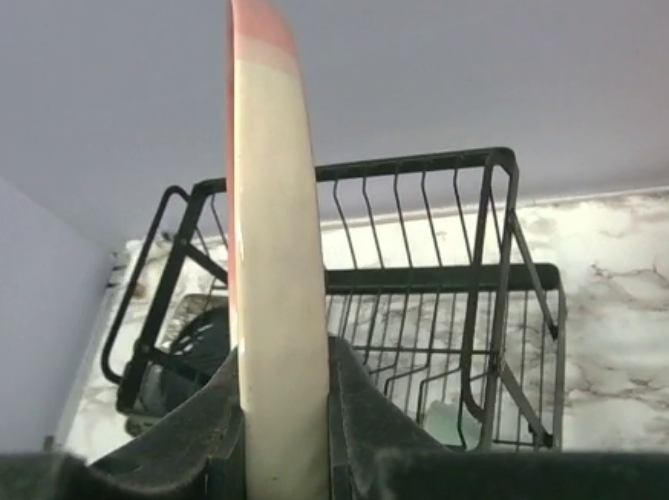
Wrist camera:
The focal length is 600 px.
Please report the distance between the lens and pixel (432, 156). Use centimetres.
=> 42.9 cm
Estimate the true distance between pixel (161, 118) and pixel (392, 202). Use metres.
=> 0.281 m
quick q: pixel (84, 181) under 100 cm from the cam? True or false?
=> true
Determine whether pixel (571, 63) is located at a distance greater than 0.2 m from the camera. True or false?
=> true
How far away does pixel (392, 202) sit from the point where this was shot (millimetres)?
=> 723 mm
